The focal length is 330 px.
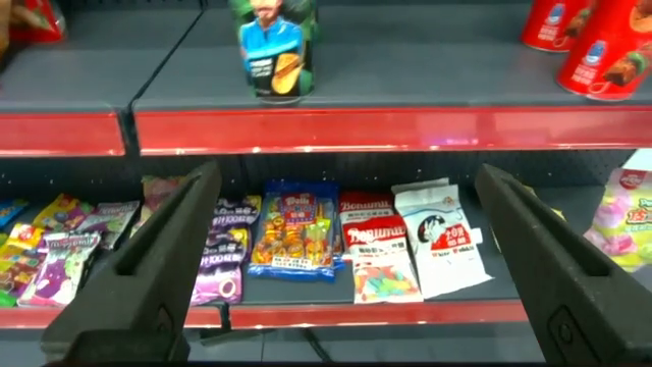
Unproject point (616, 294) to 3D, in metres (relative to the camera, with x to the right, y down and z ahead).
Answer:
(0.065, 0.023, 0.073)

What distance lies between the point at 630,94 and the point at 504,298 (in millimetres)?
430

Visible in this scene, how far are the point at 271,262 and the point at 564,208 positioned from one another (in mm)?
669

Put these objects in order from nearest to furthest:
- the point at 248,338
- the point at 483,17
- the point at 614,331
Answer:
the point at 614,331 < the point at 483,17 < the point at 248,338

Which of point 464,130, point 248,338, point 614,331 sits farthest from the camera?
point 248,338

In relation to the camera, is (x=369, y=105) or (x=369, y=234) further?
(x=369, y=234)

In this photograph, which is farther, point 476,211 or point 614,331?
point 476,211

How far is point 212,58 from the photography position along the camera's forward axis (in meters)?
0.382

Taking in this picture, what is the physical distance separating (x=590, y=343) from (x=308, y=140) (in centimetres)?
26.2

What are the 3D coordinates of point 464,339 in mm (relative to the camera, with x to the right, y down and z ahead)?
(398, 426, 947)

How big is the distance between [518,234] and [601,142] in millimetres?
301

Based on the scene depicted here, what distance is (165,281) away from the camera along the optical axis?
8.2 cm

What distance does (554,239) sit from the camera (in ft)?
0.295

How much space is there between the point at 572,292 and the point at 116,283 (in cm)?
10.4

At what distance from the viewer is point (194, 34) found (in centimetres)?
44.1

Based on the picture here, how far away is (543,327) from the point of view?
88 millimetres

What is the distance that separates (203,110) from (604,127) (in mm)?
373

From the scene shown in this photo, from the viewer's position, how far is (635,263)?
0.632 m

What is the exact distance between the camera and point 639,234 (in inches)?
23.64

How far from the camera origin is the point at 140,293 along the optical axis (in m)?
0.073

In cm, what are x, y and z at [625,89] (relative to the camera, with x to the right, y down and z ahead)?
(26.9, -9.2, 29.5)

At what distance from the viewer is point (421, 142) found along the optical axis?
311mm

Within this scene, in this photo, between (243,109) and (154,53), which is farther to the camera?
(154,53)
